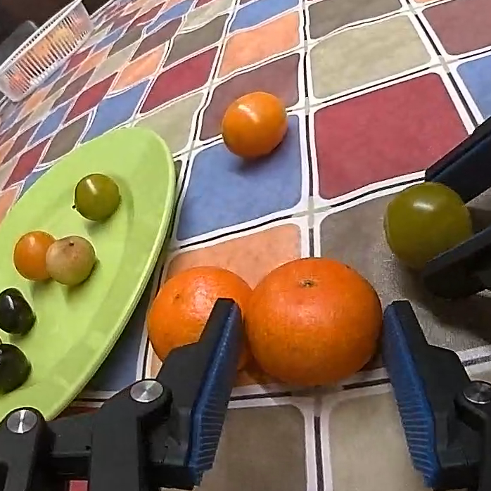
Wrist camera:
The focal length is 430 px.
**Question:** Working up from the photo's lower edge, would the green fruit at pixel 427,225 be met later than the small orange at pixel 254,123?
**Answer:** No.

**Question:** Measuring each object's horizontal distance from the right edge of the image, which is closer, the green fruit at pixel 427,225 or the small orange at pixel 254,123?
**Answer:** The green fruit.

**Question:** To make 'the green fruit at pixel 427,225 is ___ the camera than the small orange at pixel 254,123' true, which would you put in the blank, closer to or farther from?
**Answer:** Closer to.

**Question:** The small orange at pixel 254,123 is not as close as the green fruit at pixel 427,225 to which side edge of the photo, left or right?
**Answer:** Right.

